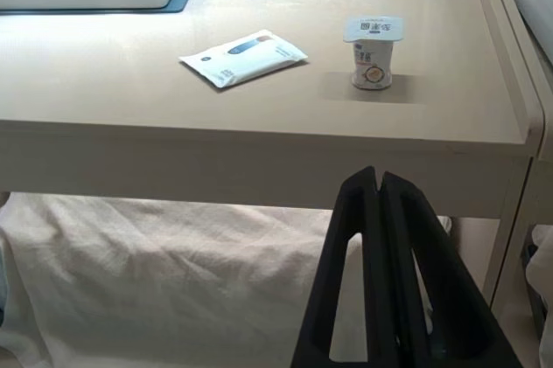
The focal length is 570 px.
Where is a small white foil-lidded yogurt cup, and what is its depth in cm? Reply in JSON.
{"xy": [374, 33], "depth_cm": 59.7}
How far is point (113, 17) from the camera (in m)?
0.797
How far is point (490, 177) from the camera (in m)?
0.584
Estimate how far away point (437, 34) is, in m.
0.742
